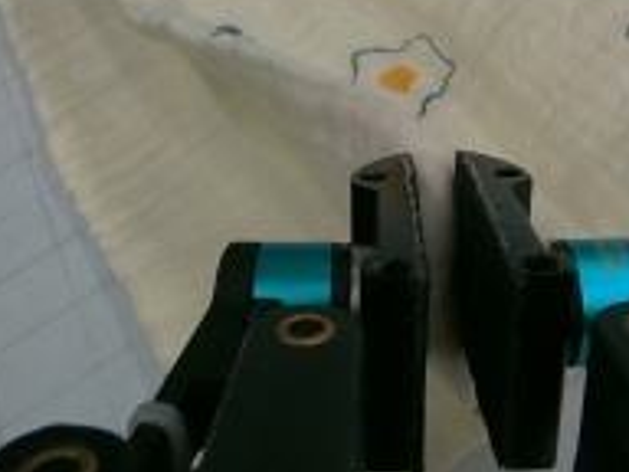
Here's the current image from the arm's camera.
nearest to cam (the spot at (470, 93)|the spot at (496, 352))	The spot at (496, 352).
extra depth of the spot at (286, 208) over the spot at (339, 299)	3.3 inches.
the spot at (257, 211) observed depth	6.6 inches.
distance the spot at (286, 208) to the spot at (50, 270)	2.4 inches.
